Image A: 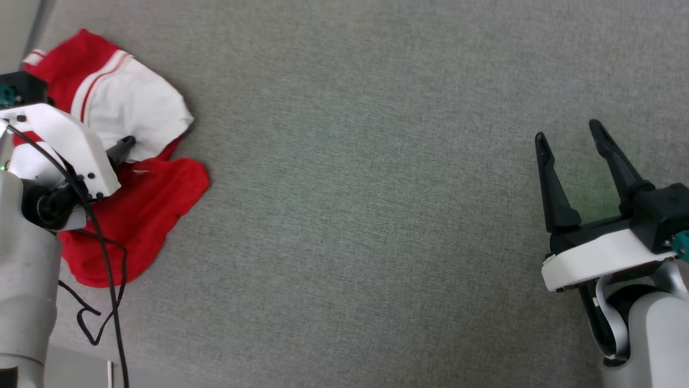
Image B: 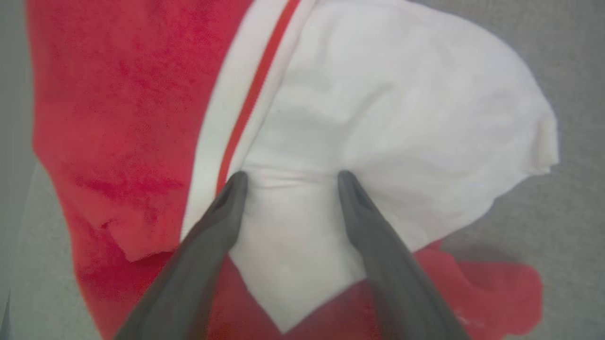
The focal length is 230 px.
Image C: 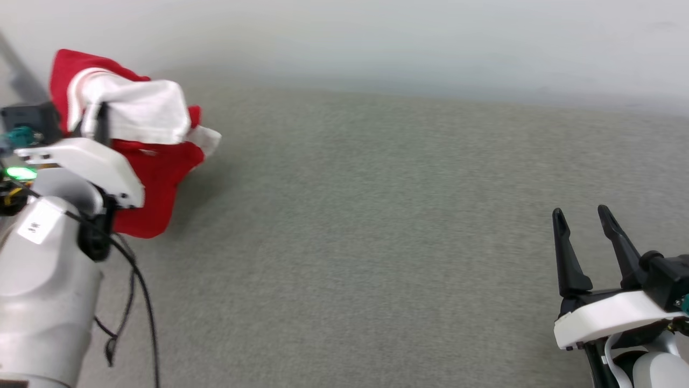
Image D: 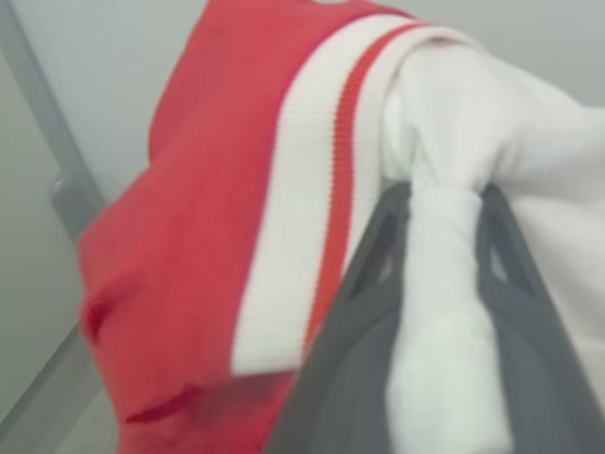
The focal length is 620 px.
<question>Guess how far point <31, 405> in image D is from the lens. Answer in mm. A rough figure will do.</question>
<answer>811</answer>
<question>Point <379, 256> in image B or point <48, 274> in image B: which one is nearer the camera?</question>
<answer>point <379, 256> in image B</answer>
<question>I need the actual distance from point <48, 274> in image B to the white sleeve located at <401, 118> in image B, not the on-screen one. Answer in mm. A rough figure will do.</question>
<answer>208</answer>
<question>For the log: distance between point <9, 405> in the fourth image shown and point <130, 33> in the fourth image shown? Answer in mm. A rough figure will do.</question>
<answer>428</answer>
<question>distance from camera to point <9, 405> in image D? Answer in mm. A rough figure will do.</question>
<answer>788</answer>
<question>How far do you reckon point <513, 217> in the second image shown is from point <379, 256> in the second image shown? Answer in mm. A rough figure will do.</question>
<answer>88</answer>
